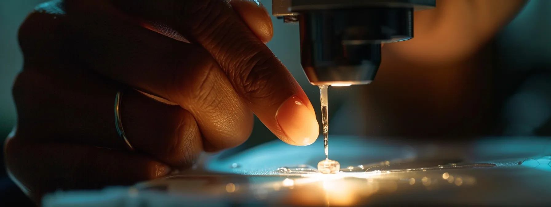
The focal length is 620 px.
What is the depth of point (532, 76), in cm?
24.0
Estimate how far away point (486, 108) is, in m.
0.243
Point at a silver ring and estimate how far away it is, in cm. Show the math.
Location: (118, 119)
Endpoints: (116, 92), (129, 149)
Apparent span = √((129 - 116)² + (149 - 92)²) = 58 px
Actual span ≈ 2.0 cm
Distance from the camera = focal length × actual span / apparent span = 620 × 2.0 / 58 = 21.4 cm
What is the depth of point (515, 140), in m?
0.243
